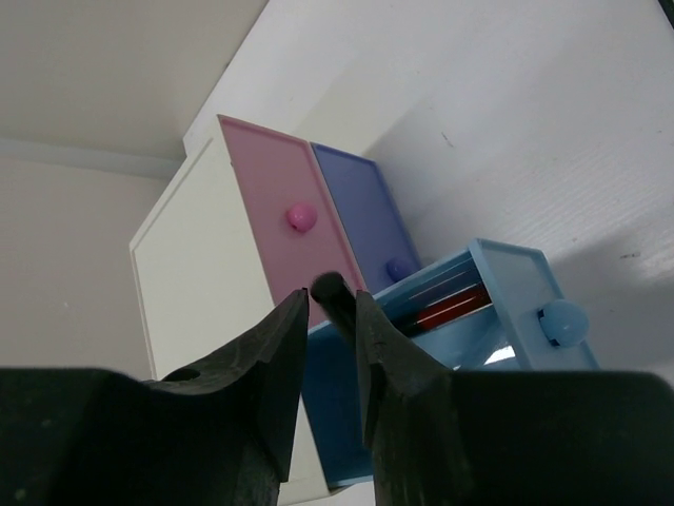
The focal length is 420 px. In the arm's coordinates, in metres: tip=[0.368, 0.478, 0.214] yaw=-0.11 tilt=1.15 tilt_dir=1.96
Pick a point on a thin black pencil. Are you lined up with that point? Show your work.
Thin black pencil: pixel (337, 296)
Spot straight below the gripper: (330, 303)
Gap right in the image ≈ 0.004 m
Gap up in the image ≈ 0.002 m
Image right, in the arm's axes = (cos(yaw), sin(yaw)) = (cos(-0.11), sin(-0.11)) = (0.994, -0.110)
Image up, in the arm's axes = (-sin(yaw), cos(yaw)) = (0.110, 0.994)
Move = gap right · image right + gap up · image up = 0.004 · (0.994, -0.110) + 0.002 · (0.110, 0.994) = (0.004, 0.002) m
Goal = tip + move = (0.368, 0.478) + (0.004, 0.002) = (0.372, 0.480) m
Length of the move = √(0.004² + 0.002²) = 0.004 m
Lined up (within 0.02 m)? 0.004 < 0.02, so yes
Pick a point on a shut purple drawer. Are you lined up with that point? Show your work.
Shut purple drawer: pixel (369, 210)
Spot straight below the gripper: (330, 303)
Gap right in the image ≈ -0.116 m, ignoring height (the point only appears right of the landing spot because of the viewpoint)
Gap up in the image ≈ 0.062 m
Image right, in the arm's axes = (cos(yaw), sin(yaw)) = (cos(-0.11), sin(-0.11)) = (0.994, -0.110)
Image up, in the arm's axes = (-sin(yaw), cos(yaw)) = (0.110, 0.994)
Move = gap right · image right + gap up · image up = -0.116 · (0.994, -0.110) + 0.062 · (0.110, 0.994) = (-0.108, 0.074) m
Goal = tip + move = (0.368, 0.478) + (-0.108, 0.074) = (0.260, 0.552) m
Length of the move = √((-0.108)² + 0.074²) = 0.131 m
Lined up (within 0.02 m)? 0.131 ≥ 0.02, so no
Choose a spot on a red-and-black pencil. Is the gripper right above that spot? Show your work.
Red-and-black pencil: pixel (453, 309)
Spot straight below the gripper: (330, 303)
Gap right in the image ≈ -0.011 m, ignoring height (the point only appears right of the landing spot because of the viewpoint)
Gap up in the image ≈ -0.008 m
Image right, in the arm's axes = (cos(yaw), sin(yaw)) = (cos(-0.11), sin(-0.11)) = (0.994, -0.110)
Image up, in the arm's axes = (-sin(yaw), cos(yaw)) = (0.110, 0.994)
Move = gap right · image right + gap up · image up = -0.011 · (0.994, -0.110) + (-0.008) · (0.110, 0.994) = (-0.012, -0.007) m
Goal = tip + move = (0.368, 0.478) + (-0.012, -0.007) = (0.356, 0.471) m
Length of the move = √((-0.012)² + (-0.007)²) = 0.014 m
Lined up (within 0.02 m)? 0.014 < 0.02, so yes
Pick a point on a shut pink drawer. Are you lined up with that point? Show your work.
Shut pink drawer: pixel (279, 226)
Spot straight below the gripper: (330, 303)
Gap right in the image ≈ -0.098 m
Gap up in the image ≈ 0.039 m
Image right, in the arm's axes = (cos(yaw), sin(yaw)) = (cos(-0.11), sin(-0.11)) = (0.994, -0.110)
Image up, in the arm's axes = (-sin(yaw), cos(yaw)) = (0.110, 0.994)
Move = gap right · image right + gap up · image up = -0.098 · (0.994, -0.110) + 0.039 · (0.110, 0.994) = (-0.093, 0.050) m
Goal = tip + move = (0.368, 0.478) + (-0.093, 0.050) = (0.275, 0.528) m
Length of the move = √((-0.093)² + 0.050²) = 0.106 m
Lined up (within 0.02 m)? 0.106 ≥ 0.02, so no
